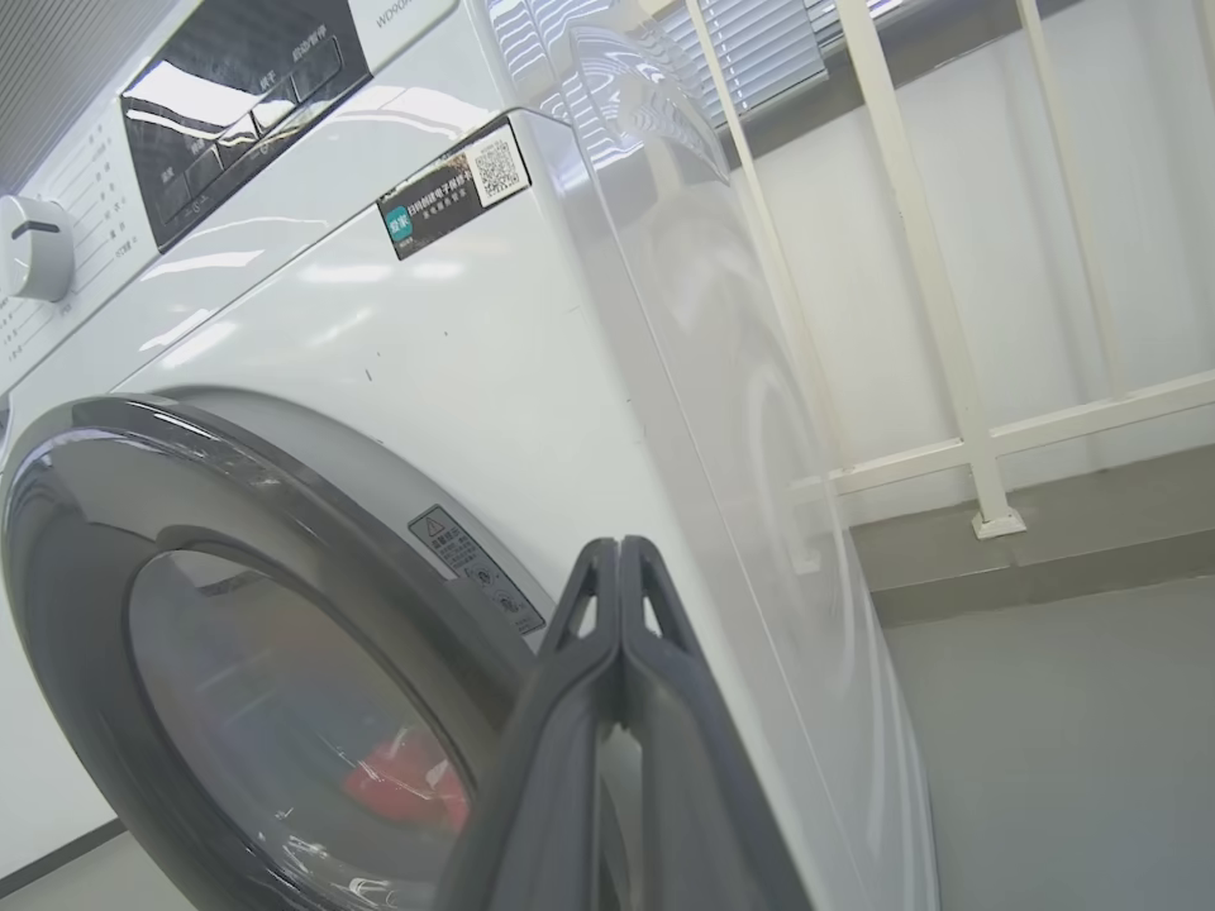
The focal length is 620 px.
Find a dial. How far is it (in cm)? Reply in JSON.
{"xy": [29, 246], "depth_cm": 31.8}
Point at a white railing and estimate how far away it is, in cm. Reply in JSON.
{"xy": [928, 252], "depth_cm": 82.9}
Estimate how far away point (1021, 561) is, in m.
0.87
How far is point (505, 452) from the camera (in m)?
0.25
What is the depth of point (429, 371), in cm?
24.9
